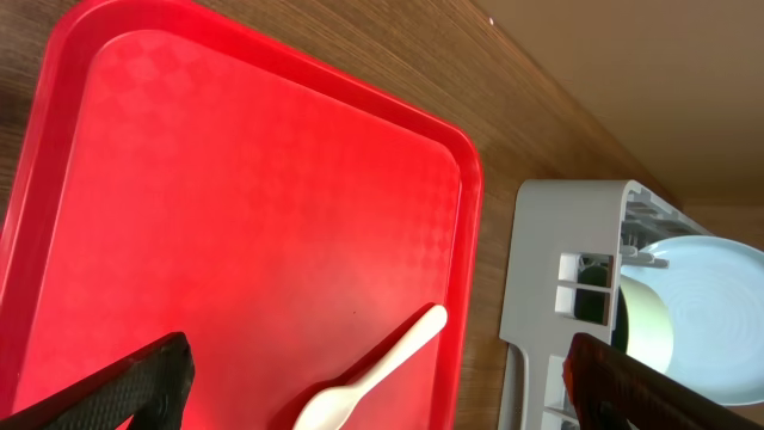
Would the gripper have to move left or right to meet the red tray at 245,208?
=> left
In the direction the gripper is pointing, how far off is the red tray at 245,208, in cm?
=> 14 cm
